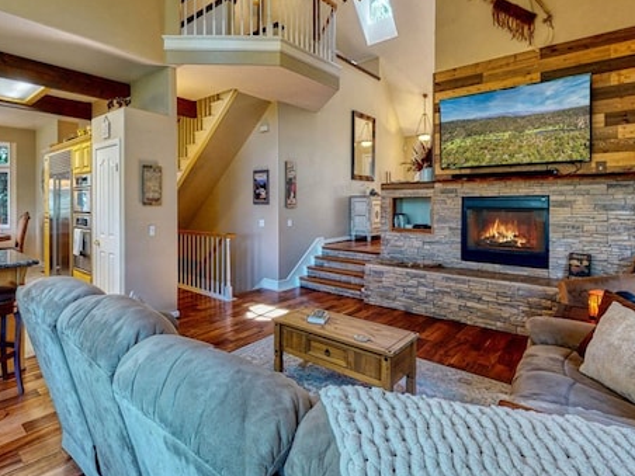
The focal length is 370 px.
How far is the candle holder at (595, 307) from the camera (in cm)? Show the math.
Opposite edges: (600, 289), (591, 320)
Actual size ≈ 24.1 cm
Size in the image = √((600 − 591)² + (320 − 289)²) = 32 px
Distance = focal length × actual size ÷ size in the image = 370 × 24.1 ÷ 32 = 278.7 cm
